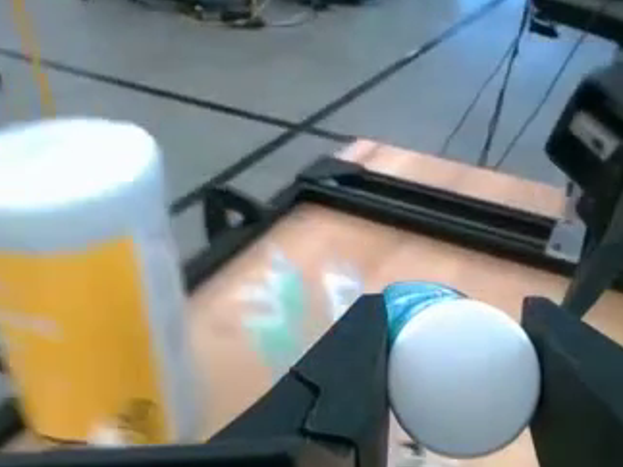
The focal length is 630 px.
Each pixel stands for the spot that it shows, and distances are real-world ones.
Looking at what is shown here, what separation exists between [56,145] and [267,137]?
243.9cm

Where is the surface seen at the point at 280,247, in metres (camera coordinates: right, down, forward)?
(-0.028, 0.014, 0.646)

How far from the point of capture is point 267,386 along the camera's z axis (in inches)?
19.41

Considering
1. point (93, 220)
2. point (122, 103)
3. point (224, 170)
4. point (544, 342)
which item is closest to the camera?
point (544, 342)

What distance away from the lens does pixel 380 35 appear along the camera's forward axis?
3960mm

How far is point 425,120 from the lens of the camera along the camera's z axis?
9.510 feet

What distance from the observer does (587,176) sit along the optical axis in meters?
0.256

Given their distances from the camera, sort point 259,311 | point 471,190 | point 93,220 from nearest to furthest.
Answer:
point 93,220 → point 259,311 → point 471,190

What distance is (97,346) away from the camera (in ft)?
1.207

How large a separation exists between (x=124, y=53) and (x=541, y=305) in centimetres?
394.2

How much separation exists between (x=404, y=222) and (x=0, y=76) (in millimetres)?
3351

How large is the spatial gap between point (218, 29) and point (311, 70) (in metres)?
0.948

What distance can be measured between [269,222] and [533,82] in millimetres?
3019

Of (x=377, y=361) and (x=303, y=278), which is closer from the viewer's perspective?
(x=377, y=361)

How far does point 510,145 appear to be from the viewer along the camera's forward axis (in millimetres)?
2655

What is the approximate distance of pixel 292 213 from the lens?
2.290 feet

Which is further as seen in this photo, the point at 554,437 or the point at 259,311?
the point at 259,311

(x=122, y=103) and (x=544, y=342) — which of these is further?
(x=122, y=103)

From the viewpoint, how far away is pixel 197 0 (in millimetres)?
4254

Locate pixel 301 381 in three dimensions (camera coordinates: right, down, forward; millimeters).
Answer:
(-1, 17, 75)

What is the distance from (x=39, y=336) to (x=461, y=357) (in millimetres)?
320

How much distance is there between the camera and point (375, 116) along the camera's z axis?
292.7cm

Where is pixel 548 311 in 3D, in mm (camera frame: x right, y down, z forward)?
(37, 12, 94)
